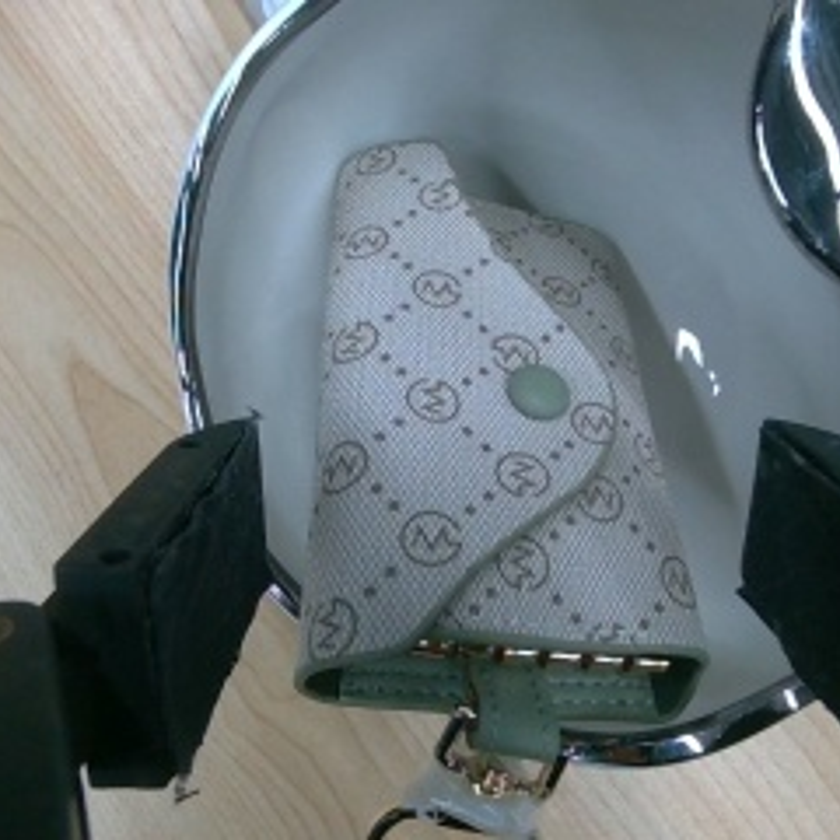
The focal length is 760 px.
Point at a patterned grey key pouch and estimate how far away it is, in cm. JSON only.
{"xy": [498, 579], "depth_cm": 11.0}
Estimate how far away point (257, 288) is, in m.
0.142
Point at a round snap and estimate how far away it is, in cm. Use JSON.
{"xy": [533, 383], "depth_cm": 12.4}
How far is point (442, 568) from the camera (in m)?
0.102
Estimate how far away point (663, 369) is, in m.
0.155
